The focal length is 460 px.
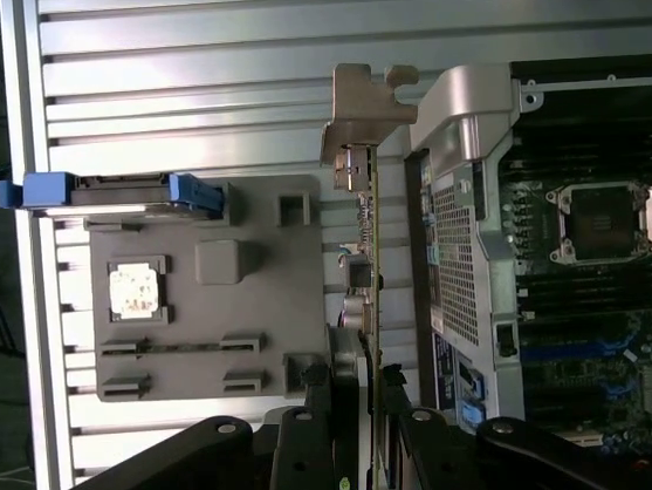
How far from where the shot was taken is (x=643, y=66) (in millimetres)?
276

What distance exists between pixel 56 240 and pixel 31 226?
2.7 cm

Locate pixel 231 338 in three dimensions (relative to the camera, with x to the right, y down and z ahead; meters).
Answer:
(-0.087, 0.085, 0.423)

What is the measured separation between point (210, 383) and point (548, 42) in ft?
1.519

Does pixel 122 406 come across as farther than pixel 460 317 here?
Yes

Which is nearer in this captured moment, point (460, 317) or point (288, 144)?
point (460, 317)

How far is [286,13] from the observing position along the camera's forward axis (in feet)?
1.446

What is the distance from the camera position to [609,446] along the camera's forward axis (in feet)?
1.390

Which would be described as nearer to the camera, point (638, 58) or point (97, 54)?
point (638, 58)

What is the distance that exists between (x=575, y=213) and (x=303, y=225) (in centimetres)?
25.3

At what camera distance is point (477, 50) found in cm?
44.2

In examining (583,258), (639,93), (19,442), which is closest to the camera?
(639,93)

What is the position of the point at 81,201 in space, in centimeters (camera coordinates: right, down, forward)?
(-15.3, -2.8, 28.8)

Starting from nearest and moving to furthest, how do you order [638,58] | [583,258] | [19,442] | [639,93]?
1. [638,58]
2. [639,93]
3. [583,258]
4. [19,442]

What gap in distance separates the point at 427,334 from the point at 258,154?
0.234 m

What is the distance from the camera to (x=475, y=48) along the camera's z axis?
0.441 metres

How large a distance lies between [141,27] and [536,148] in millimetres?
392

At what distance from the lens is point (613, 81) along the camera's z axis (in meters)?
0.277

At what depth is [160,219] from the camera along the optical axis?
427mm

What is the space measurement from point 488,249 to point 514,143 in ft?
0.545

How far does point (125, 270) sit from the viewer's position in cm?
42.0

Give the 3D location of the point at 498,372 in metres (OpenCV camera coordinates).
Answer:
(0.104, 0.076, 0.276)

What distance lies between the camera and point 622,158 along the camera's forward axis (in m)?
0.424
